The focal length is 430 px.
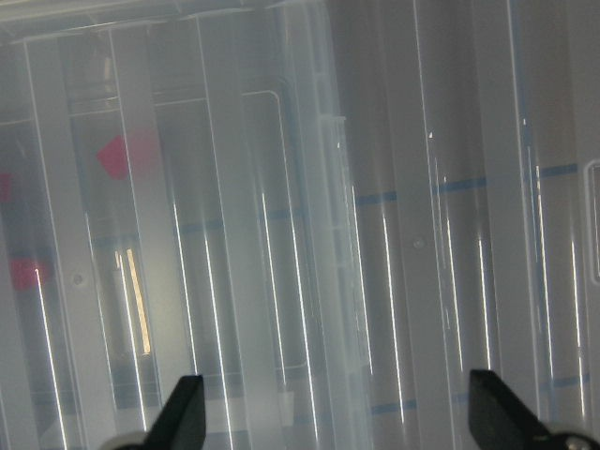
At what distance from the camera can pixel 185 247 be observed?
31.4 cm

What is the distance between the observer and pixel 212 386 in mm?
322

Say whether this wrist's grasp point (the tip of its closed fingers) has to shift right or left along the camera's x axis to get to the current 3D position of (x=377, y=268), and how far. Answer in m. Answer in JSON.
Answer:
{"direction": "right", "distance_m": 0.041}

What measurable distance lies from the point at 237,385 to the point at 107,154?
19.3 centimetres

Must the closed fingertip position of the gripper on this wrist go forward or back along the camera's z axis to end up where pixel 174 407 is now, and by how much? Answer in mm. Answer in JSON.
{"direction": "back", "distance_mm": 37}

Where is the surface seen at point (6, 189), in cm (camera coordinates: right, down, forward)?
(-21.8, -2.3, 31.3)

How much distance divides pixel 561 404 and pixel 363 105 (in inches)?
10.28

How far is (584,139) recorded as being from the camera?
0.978 feet

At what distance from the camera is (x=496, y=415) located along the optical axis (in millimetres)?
125

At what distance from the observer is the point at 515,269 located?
30.8 cm

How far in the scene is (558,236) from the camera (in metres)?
0.305

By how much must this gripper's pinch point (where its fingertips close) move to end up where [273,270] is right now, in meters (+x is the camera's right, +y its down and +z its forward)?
(-0.034, -0.025, 0.154)

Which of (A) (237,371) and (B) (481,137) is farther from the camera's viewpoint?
(A) (237,371)

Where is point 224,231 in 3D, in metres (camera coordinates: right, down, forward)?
(-0.058, 0.007, 0.312)

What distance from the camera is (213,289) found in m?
0.316

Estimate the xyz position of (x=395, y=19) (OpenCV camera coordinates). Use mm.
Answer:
(61, -138, 295)

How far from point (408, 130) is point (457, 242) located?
86 mm

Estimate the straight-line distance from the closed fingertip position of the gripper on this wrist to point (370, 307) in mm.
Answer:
158

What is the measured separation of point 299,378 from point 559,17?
0.311 m

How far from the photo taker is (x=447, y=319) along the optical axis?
31.3 cm

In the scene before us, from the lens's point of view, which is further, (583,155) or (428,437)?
(428,437)

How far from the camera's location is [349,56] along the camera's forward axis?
0.980ft

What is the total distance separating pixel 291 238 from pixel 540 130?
0.619 ft

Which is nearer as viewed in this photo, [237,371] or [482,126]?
[482,126]

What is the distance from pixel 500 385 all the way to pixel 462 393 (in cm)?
20.7
